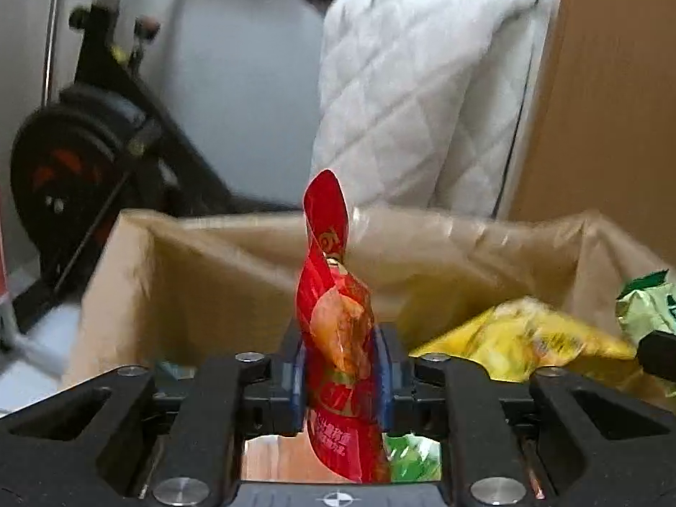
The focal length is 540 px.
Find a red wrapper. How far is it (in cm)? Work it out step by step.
Position in the image: (332, 304)
Endpoints: (302, 331), (373, 324)
Size in the image = √((373 - 302)² + (331 - 324)²) = 71 px
Physical size ≈ 1.6 cm
Depth = focal length × physical size / size in the image = 540 × 1.6 / 71 = 12.2 cm
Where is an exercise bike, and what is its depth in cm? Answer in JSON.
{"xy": [100, 149], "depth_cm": 101.7}
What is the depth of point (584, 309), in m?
0.292
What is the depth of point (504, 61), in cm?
67.6
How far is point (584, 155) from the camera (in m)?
0.502
